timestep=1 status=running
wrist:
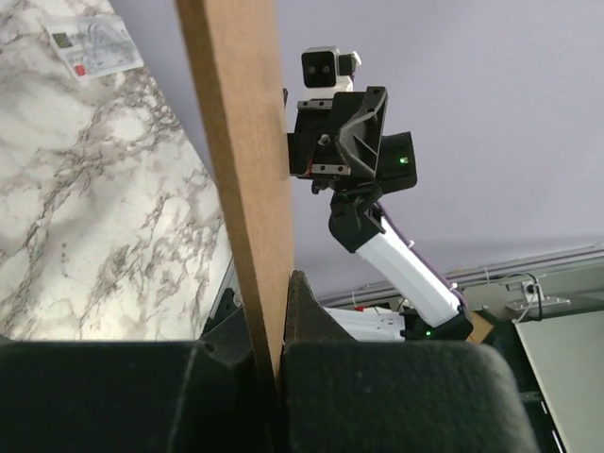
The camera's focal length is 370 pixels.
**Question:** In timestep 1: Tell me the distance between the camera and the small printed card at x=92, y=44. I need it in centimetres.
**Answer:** about 55.1 centimeters

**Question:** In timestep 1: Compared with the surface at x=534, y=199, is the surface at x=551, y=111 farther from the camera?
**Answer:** no

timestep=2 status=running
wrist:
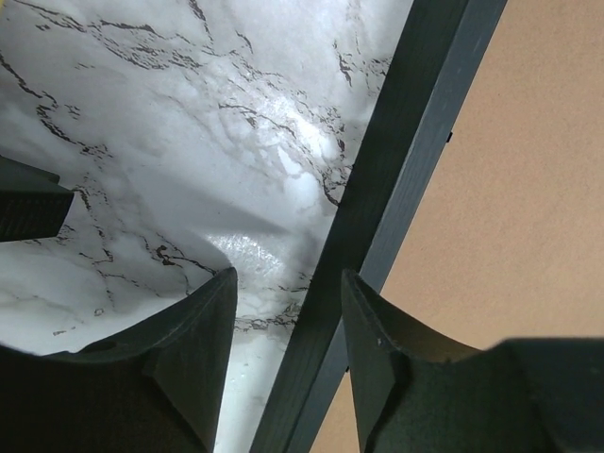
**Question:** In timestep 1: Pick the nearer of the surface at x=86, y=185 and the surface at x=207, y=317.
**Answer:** the surface at x=86, y=185

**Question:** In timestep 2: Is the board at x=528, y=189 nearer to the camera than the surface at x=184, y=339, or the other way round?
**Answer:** the surface at x=184, y=339

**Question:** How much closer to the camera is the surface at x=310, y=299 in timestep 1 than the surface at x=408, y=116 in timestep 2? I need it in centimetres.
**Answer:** 2.5 centimeters

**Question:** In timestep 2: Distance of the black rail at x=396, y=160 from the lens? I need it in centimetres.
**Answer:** about 13.6 centimeters

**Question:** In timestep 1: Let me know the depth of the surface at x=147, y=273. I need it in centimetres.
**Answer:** about 55.7 centimeters

